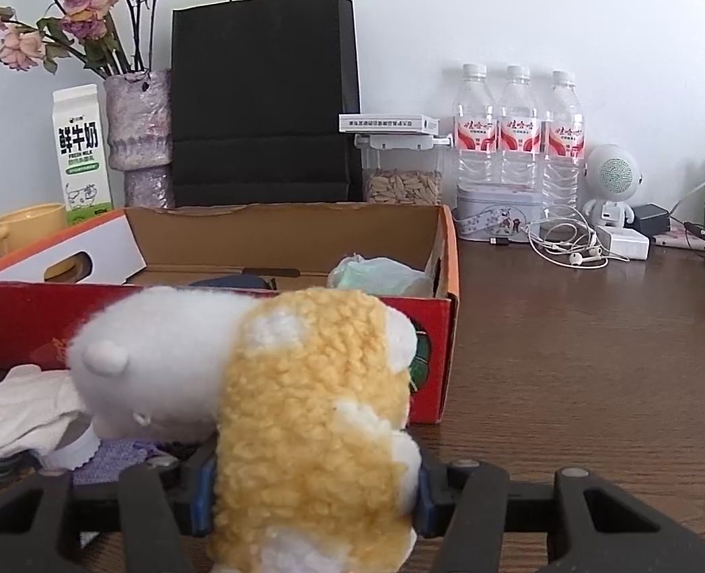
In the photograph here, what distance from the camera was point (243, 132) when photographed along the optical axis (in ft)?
2.098

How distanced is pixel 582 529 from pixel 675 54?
787mm

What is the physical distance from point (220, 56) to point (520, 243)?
0.463 metres

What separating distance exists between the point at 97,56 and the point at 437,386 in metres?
0.690

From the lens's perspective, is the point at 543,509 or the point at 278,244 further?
the point at 278,244

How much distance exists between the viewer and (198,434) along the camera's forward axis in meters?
0.137

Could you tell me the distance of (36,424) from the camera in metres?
0.184

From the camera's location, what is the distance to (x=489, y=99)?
2.089 ft

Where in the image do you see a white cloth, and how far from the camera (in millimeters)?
[11,422], 184 millimeters

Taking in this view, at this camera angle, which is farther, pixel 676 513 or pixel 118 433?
pixel 676 513

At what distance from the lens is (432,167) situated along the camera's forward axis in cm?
61.1

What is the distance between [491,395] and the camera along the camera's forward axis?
0.917ft

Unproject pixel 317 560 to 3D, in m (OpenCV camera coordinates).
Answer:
(-0.006, 0.056, 0.092)

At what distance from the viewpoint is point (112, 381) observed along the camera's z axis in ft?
0.426

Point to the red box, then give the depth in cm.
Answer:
(173, 243), 48.6 cm

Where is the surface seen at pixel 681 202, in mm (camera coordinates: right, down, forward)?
(509, -138, 646)

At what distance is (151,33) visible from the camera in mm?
651

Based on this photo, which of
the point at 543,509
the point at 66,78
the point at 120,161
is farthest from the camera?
the point at 66,78

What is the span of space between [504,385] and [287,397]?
20.8cm
